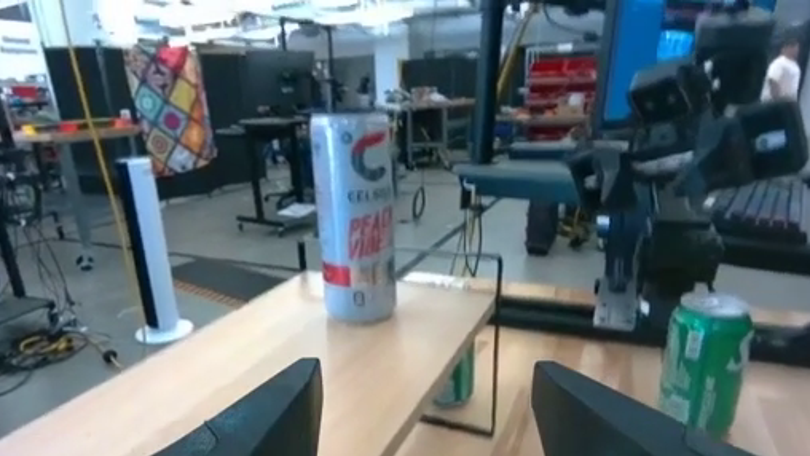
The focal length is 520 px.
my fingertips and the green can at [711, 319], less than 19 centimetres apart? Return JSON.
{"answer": false}
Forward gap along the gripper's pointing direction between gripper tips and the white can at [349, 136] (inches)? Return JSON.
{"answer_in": 10.5}
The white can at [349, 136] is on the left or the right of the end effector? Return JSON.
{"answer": "left"}
